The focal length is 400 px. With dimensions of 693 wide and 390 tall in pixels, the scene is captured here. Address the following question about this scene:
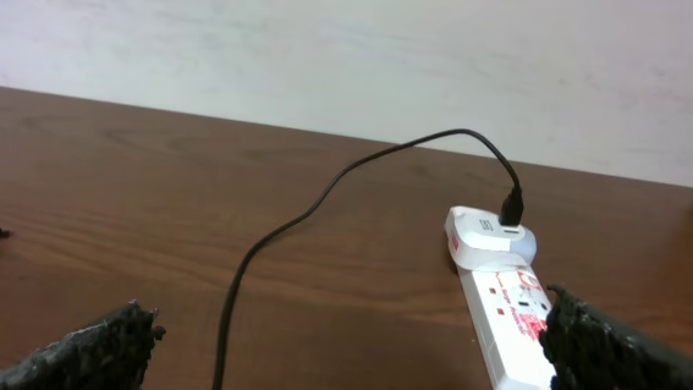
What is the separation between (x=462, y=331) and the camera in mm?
310

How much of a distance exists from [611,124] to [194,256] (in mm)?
612

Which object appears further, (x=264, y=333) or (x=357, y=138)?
(x=357, y=138)

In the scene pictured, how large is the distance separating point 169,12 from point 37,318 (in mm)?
433

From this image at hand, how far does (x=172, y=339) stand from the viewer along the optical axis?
272 millimetres

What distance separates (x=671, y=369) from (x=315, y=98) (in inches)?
22.41

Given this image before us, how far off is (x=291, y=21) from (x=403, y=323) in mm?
428

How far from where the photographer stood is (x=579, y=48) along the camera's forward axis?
54.8cm

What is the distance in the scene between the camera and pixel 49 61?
1.905 ft

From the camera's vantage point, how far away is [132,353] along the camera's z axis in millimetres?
86

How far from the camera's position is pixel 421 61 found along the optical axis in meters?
0.565

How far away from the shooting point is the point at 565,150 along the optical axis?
62.6 cm

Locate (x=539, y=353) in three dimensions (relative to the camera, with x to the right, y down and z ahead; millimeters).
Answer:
(131, 108, 270)

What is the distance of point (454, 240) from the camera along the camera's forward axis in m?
0.362

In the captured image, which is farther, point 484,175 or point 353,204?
point 484,175

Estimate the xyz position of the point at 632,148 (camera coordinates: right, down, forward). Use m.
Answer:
(0.443, -0.072, 0.619)

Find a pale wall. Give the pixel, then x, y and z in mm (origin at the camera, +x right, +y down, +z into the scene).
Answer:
(342, 49), at (-5, -206, 560)

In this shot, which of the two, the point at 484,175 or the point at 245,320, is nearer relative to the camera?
the point at 245,320
